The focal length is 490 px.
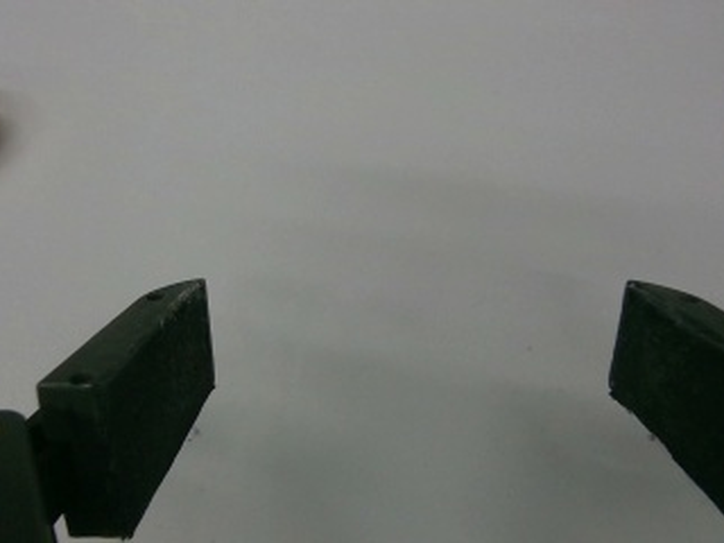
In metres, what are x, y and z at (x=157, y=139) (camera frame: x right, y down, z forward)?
(-0.073, -0.047, 0.177)

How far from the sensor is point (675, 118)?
0.17 m

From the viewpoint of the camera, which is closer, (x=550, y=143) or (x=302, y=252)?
(x=302, y=252)

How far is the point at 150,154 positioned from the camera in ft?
0.57

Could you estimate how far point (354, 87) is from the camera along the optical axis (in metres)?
0.19

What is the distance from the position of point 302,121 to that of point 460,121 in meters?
0.06

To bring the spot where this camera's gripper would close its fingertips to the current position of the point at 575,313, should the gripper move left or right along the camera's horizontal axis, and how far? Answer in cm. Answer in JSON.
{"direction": "right", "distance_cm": 4.7}

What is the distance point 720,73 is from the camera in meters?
0.18

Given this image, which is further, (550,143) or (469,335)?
(550,143)

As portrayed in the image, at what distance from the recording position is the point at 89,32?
21.8cm

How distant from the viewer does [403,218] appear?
0.498 ft

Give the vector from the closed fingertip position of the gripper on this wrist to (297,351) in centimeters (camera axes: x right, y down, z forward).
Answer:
(-2.7, 1.5, 1.7)

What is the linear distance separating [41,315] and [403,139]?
0.407 feet

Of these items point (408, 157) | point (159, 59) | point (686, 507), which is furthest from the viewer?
point (159, 59)

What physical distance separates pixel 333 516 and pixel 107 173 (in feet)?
0.44

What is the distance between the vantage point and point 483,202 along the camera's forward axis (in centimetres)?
15.4

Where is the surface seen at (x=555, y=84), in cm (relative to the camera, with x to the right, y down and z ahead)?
(7.3, -7.0, 18.4)

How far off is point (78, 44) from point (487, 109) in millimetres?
177

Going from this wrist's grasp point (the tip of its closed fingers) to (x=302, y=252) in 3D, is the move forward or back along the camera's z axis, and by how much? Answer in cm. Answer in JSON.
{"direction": "forward", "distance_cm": 3.4}

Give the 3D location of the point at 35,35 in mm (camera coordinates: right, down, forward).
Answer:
(-146, -105, 219)

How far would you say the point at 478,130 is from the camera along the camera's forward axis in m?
0.17

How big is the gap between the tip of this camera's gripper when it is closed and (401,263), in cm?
3.2

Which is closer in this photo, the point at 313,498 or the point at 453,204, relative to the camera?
the point at 313,498

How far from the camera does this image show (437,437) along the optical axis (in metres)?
0.12

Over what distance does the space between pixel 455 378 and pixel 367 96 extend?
0.373ft

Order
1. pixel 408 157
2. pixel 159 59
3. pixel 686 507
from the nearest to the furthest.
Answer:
pixel 686 507, pixel 408 157, pixel 159 59
